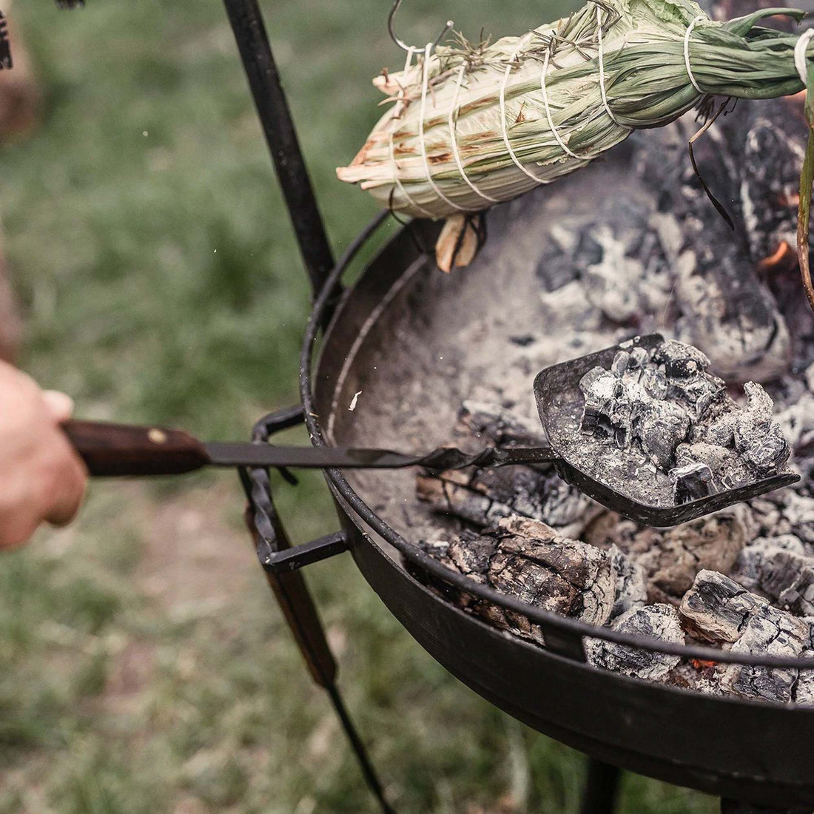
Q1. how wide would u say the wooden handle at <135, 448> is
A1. 2.5 centimeters

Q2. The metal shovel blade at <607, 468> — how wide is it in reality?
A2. 14.2 centimeters

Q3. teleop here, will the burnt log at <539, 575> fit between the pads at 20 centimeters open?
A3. Yep

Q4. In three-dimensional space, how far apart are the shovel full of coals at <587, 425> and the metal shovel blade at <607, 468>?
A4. 3.8 centimeters

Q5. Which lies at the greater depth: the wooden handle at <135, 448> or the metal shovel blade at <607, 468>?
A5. The metal shovel blade

